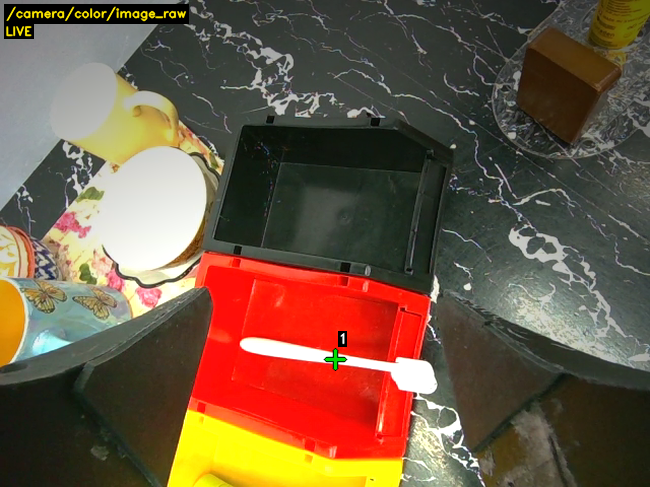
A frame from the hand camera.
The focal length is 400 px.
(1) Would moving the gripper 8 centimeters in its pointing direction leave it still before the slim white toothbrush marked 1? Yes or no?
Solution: No
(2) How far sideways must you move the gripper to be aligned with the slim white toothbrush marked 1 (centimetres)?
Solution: Right: 0.9 centimeters
